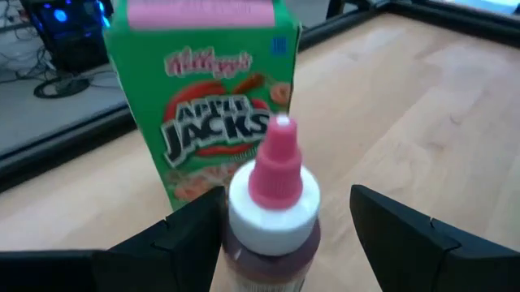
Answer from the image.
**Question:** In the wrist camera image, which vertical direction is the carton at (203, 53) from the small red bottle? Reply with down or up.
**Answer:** up

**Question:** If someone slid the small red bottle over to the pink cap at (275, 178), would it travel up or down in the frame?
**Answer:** up

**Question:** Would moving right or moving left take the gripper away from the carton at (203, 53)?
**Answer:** right

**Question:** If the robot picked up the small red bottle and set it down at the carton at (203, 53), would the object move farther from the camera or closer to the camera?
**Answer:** farther

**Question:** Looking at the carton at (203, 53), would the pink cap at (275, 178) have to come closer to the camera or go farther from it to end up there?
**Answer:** farther

